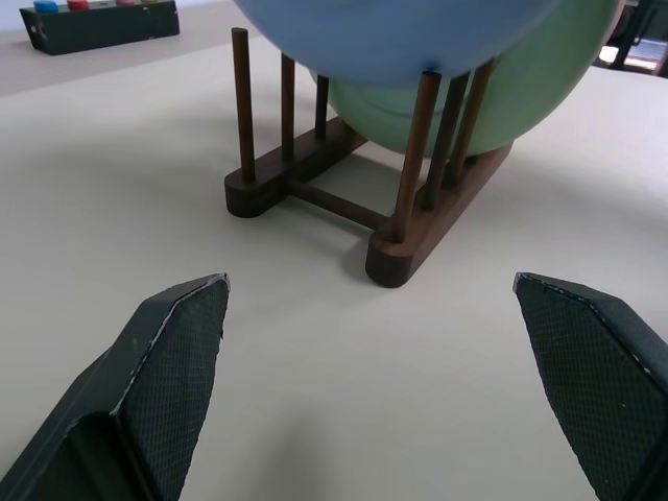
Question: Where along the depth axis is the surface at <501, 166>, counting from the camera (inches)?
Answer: 12.7

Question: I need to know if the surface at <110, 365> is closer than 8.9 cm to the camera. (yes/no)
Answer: yes

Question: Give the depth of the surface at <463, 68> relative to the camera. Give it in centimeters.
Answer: 16.9

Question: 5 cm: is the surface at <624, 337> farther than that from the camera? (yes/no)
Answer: yes

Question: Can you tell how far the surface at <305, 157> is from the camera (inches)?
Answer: 10.5

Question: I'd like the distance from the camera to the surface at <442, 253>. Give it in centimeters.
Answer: 23.4

